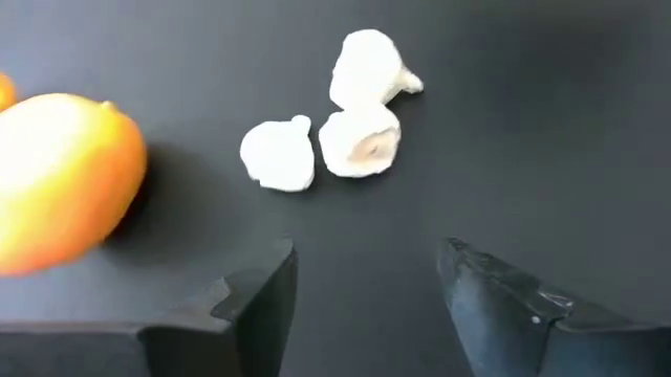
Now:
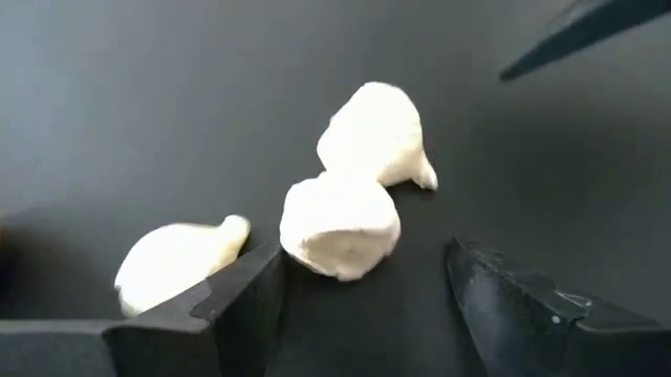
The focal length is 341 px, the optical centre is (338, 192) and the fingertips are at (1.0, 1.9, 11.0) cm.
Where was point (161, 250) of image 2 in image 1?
[265, 139]
